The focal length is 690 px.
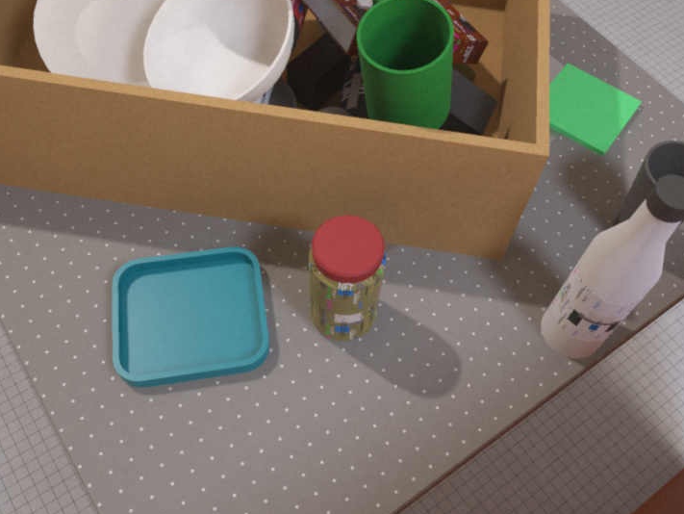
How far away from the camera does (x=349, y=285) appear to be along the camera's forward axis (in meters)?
0.56

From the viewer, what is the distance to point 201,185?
2.241 feet

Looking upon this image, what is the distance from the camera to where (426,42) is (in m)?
0.62

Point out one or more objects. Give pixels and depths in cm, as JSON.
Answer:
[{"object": "tile", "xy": [588, 109], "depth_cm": 81.7}, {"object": "jar", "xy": [345, 276], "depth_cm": 55.2}, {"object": "bowl", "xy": [221, 38], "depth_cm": 69.2}, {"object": "mug", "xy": [406, 46], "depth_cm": 62.9}]

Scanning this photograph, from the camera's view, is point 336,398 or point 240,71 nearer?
point 336,398

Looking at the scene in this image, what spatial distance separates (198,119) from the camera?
1.967ft

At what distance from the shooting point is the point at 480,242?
0.69 metres

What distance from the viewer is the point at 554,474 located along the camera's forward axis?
1.20m

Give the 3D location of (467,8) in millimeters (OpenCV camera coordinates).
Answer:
(165, -328, 908)

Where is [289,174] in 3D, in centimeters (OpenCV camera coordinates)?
(-4.9, -7.7, 64.6)

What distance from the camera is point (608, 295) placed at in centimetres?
55.4

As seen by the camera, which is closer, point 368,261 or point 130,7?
point 368,261

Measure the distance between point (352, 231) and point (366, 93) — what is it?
0.13m

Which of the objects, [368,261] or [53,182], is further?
[53,182]

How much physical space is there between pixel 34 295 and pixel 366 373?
331 mm

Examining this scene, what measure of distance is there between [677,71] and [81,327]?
5.318ft

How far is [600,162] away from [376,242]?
1.181ft

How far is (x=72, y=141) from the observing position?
2.152 ft
